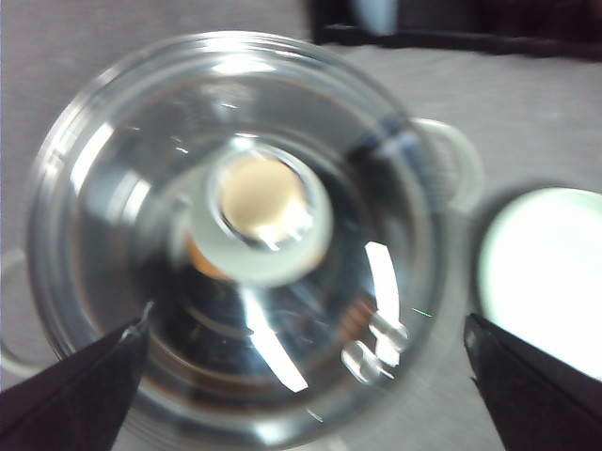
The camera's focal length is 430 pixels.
point 393,114 depth (from camera) = 28.1 cm
distance camera to point 418,99 = 44.1 cm
camera depth of point 475,286 = 40.9 cm
point 160,277 camera range = 32.8 cm
range point 173,414 to point 160,277 = 12.6 cm
viewer distance to point 173,414 = 22.5 cm
